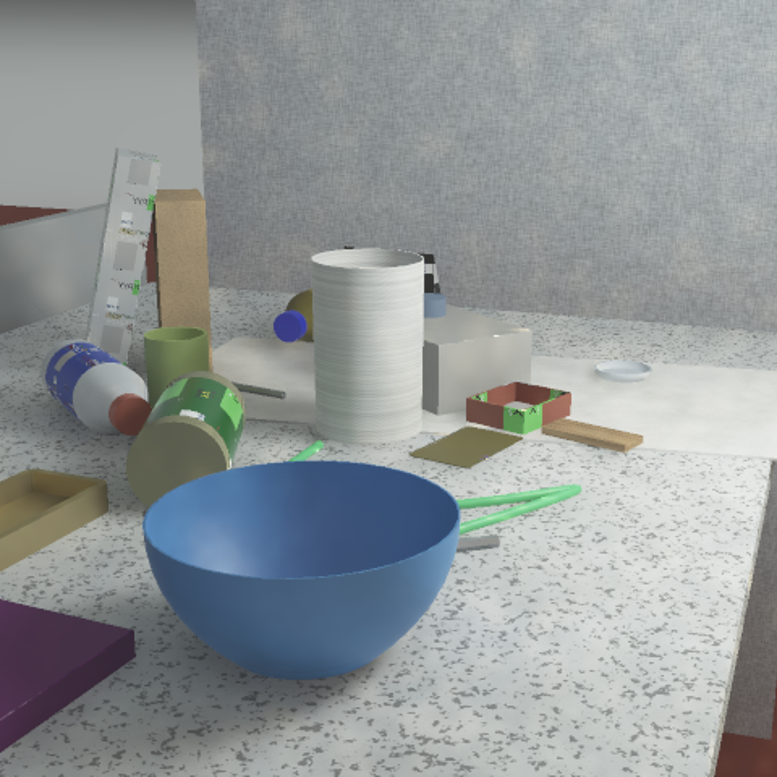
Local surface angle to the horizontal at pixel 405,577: 84 deg
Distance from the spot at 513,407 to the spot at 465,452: 4.8 inches
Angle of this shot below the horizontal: 16 deg
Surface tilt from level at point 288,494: 77 deg
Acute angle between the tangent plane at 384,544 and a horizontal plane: 58 deg
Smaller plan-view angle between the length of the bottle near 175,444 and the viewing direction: 1 deg
